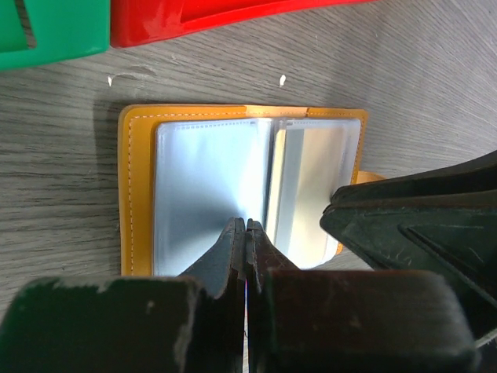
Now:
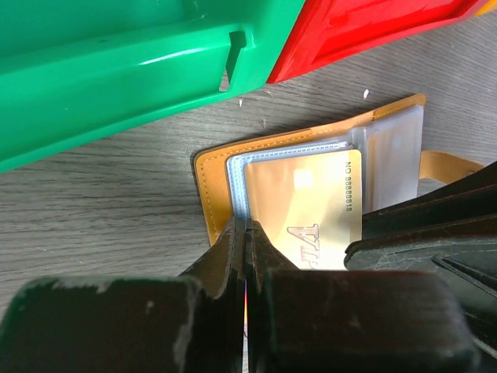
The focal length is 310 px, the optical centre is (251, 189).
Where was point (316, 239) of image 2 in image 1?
hidden
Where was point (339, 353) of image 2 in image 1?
on the gripper
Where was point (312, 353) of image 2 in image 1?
on the gripper
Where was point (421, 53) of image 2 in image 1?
[343, 38]
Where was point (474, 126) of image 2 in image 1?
[400, 122]
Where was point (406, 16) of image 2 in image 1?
out of view
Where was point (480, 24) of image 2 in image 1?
[403, 16]
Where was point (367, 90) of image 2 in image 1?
[283, 76]
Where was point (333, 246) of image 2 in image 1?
hidden
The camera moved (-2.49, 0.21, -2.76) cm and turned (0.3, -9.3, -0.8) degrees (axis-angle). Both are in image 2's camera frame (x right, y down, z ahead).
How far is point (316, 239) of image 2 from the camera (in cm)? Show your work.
Same point in image 1: hidden, so can't triangulate
Depth ≈ 15.7 cm
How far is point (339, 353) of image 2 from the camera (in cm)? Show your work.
Same point in image 1: it moves with the camera, so can't triangulate
Depth ≈ 2.9 cm
